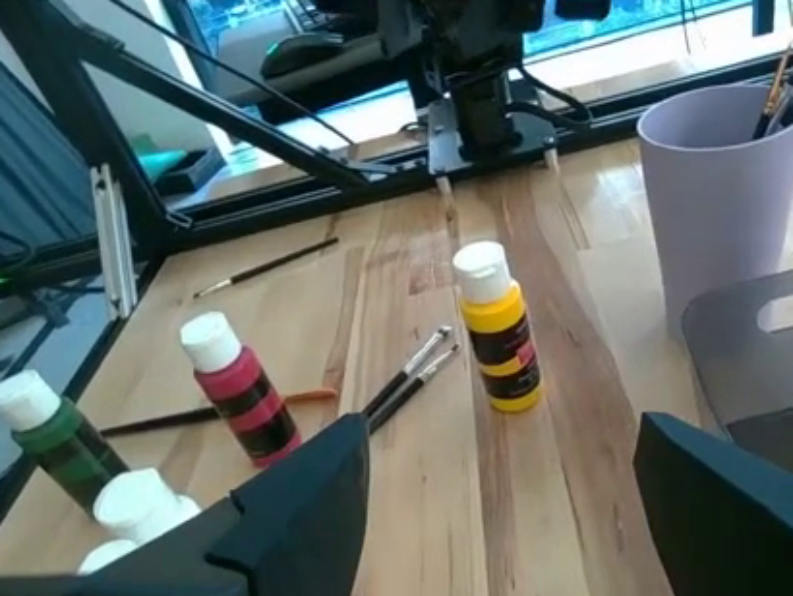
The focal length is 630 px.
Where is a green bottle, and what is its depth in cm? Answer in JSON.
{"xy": [57, 434], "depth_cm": 33.7}
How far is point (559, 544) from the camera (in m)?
0.29
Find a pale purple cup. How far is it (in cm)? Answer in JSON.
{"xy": [718, 175], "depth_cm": 28.0}
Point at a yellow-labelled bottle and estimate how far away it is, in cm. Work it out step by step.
Location: (490, 295)
Edges: (469, 334), (527, 318)
Size in the image = √((527 - 469)² + (334 - 318)²) = 60 px
True size ≈ 3.1 cm
Distance = focal length · true size / size in the image = 630 · 3.1 / 60 = 32.5 cm
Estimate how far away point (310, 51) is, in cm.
85.9
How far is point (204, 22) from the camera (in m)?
3.16
